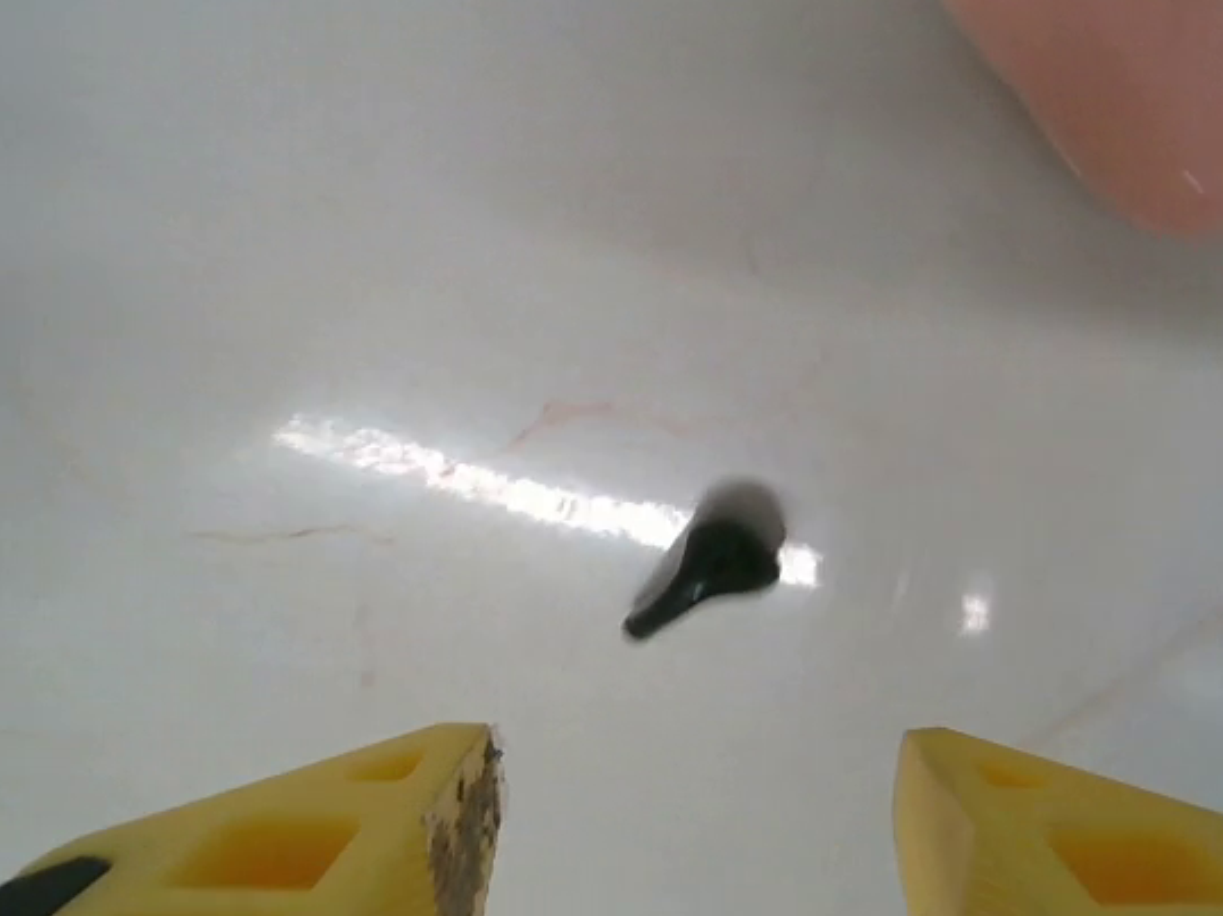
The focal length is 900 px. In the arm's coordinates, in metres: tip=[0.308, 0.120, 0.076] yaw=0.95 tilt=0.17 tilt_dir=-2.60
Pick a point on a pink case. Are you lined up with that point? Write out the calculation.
Pink case: at (1167, 39)
Where the gripper would land: (754, 501)
Error right in the image ≈ 0.046 m
Error up in the image ≈ 0.071 m
Image right, in the arm's axes = (cos(yaw), sin(yaw)) = (cos(0.95), sin(0.95)) = (0.582, 0.813)
Image up, in the arm's axes = (-sin(yaw), cos(yaw)) = (-0.813, 0.582)
Move = error right × image right + error up × image up = 0.046 × (0.582, 0.813) + 0.071 × (-0.813, 0.582) = (-0.031, 0.079) m
Target = tip + move = (0.308, 0.120) + (-0.031, 0.079) = (0.277, 0.199) m
Length of the move = √((-0.031)² + 0.079²) = 0.085 m
Lined up (within 0.02 m)? 0.085 ≥ 0.02, so no
